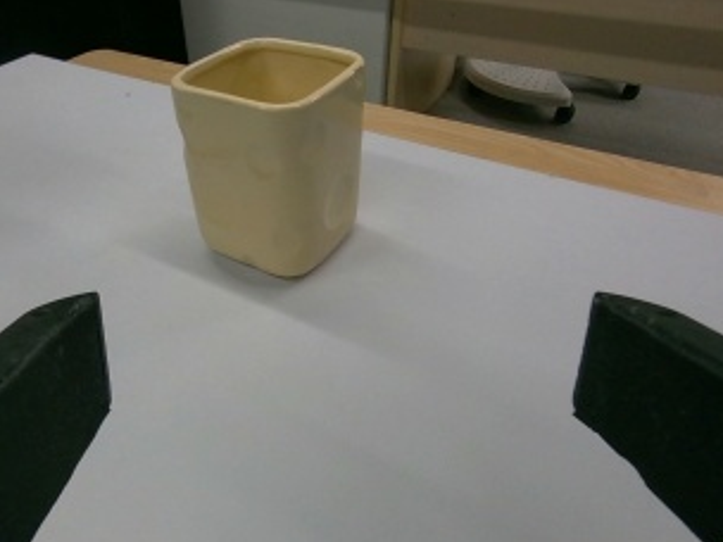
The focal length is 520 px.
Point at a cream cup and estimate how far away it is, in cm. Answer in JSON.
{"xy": [272, 148], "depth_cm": 24.0}
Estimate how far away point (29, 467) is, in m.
0.068
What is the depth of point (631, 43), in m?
1.148
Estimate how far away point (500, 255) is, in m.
0.313
